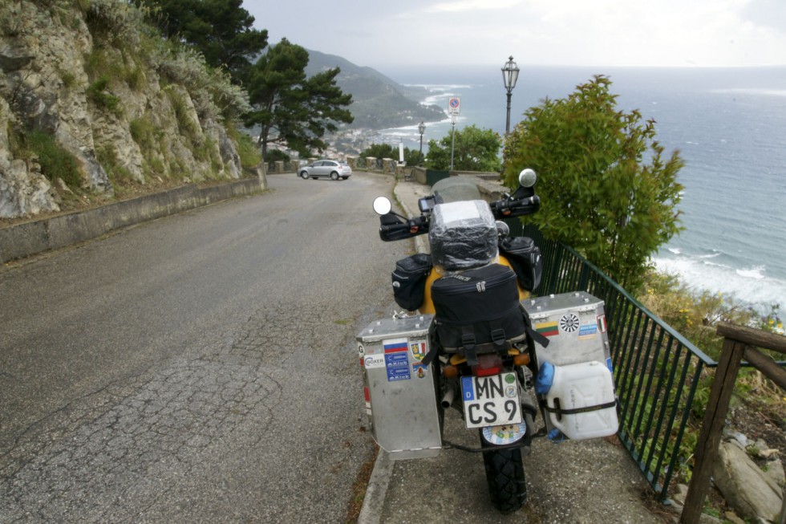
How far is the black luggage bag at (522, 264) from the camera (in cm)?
368.9
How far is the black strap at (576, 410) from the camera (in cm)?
298.2
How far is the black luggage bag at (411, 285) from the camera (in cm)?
367.8
